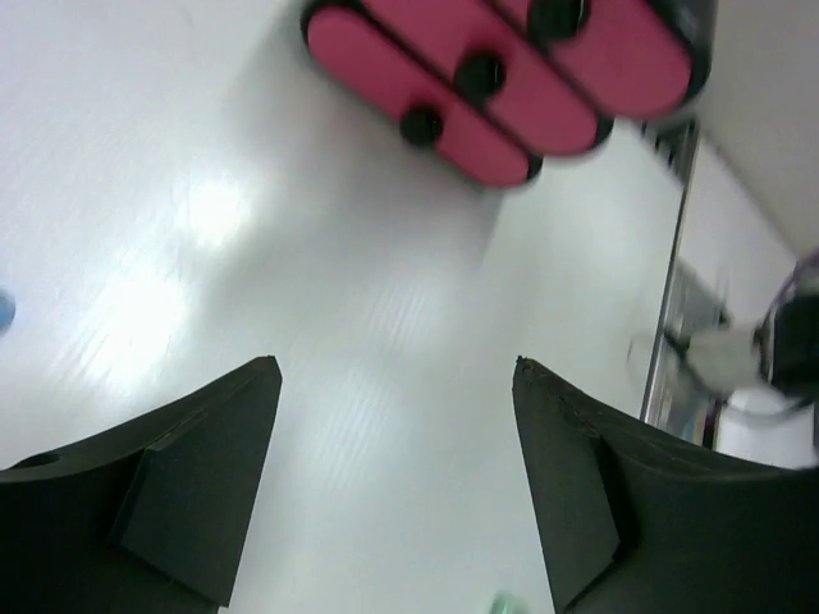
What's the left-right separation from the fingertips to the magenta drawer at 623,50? 4.4 inches to the right
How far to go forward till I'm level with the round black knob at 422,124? About 8.6 inches
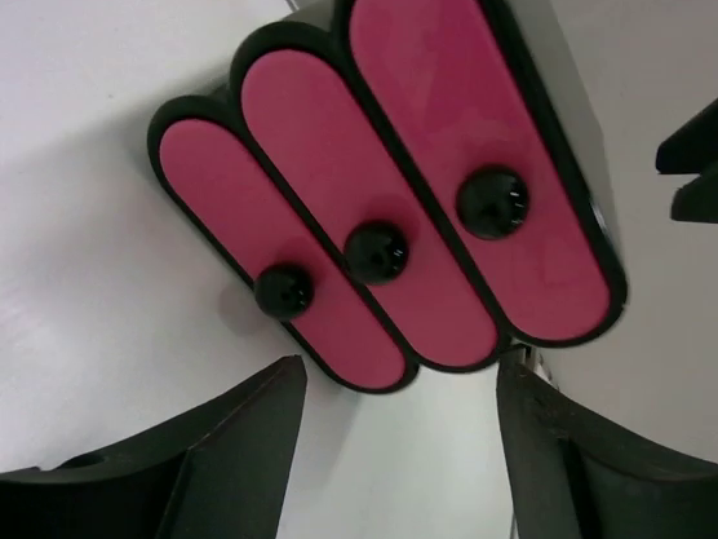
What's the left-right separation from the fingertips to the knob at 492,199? 1.4 inches to the right
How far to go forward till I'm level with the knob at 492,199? About 3.0 inches
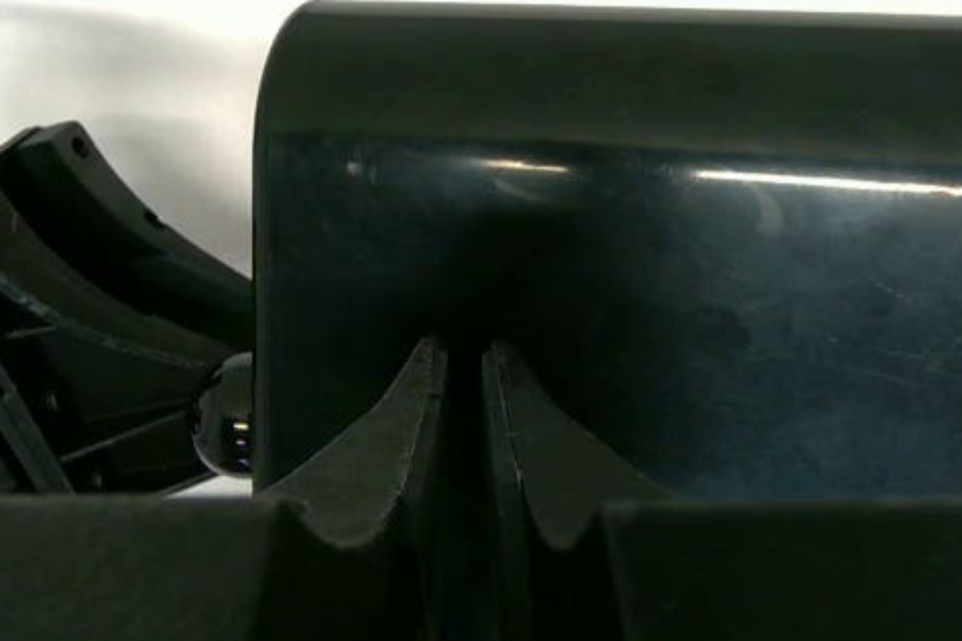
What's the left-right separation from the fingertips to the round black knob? 2.2 inches to the left
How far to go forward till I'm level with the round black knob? About 0.5 inches
